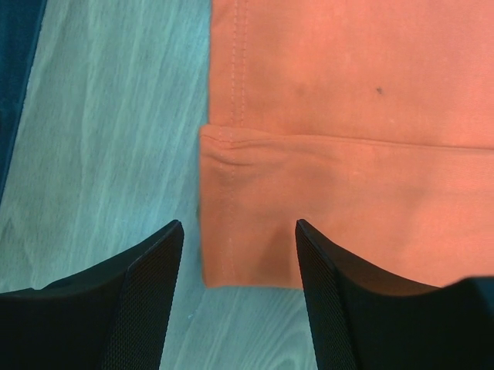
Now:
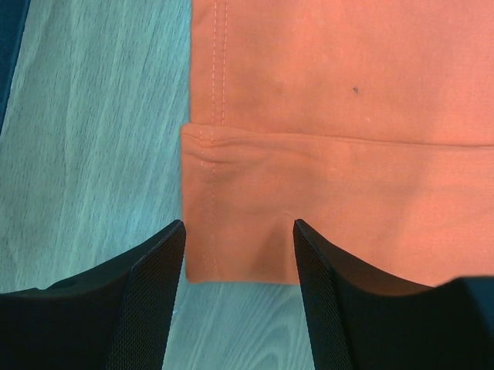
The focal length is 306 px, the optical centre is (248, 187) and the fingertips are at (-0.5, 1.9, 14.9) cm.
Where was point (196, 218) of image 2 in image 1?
[214, 222]
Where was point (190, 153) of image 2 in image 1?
[209, 155]
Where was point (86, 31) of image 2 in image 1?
[103, 30]
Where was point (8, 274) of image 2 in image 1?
[24, 275]
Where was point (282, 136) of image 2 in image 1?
[304, 138]
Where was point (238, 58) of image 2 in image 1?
[259, 57]
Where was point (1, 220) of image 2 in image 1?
[17, 221]
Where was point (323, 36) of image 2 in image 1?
[347, 35]
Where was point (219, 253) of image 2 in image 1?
[237, 257]
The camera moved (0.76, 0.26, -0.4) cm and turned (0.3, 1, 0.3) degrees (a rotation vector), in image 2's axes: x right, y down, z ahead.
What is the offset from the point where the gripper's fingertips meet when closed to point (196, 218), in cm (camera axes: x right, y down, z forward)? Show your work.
In image 1: (214, 222)
Lens distortion: small
Corrected for the turn = (214, 222) rotated by (-0.3, -1, -0.3) degrees = (209, 224)
Disparity in x = 209 - 196 = 13 px
Pixels from centre = 209 - 248 = -39 px
Depth = (focal length · move right - pixels from centre · move ahead) / disparity = (306 · 0.76 - (-39) · (-0.4)) / 13 = (232.56 - 15.6) / 13 = 216.96 / 13 = 16.7 cm
Right of the camera = (x - centre x) · depth / focal length = (196 - 248) · 16.7 / 306 = -2.8 cm
Down from the camera = (y - centre y) · depth / focal length = (218 - 187) · 16.7 / 306 = 1.7 cm
Offset = (right, down, depth) - fingertips = (-2.8, 1.7, 16.7) - (-0.5, 1.9, 14.9) = (-2.3, -0.2, 1.8) cm
Between the fingers? maybe
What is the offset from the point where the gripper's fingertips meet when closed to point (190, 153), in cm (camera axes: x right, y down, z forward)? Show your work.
In image 1: (209, 155)
Lens distortion: small, but there's too little parallax to triangulate reliably
Estimated depth ≈ 16.5 cm
Right of the camera = (x - centre x) · depth / focal length = (190 - 248) · 16.5 / 306 = -3.1 cm
Down from the camera = (y - centre y) · depth / focal length = (153 - 187) · 16.5 / 306 = -1.8 cm
Offset = (right, down, depth) - fingertips = (-3.1, -1.8, 16.5) - (-0.5, 1.9, 14.9) = (-2.6, -3.7, 1.6) cm
Between the fingers? no
